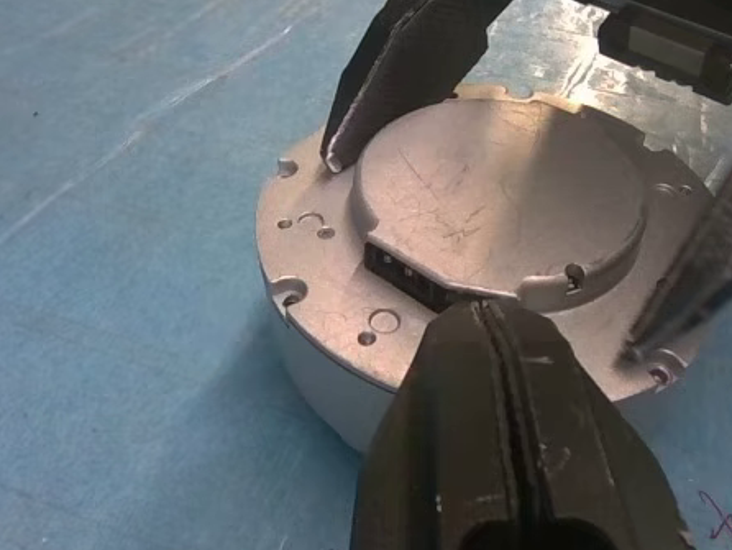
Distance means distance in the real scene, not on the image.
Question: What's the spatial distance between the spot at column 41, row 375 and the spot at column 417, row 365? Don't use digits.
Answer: eleven centimetres

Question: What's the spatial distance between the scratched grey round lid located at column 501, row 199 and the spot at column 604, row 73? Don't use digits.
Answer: seventeen centimetres

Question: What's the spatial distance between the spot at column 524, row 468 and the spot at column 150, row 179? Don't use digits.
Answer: seventeen centimetres

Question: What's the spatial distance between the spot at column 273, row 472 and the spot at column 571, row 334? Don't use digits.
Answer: seven centimetres

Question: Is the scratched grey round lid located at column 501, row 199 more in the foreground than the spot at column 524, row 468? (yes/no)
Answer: no

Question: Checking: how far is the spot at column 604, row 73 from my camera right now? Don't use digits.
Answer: twenty-five centimetres

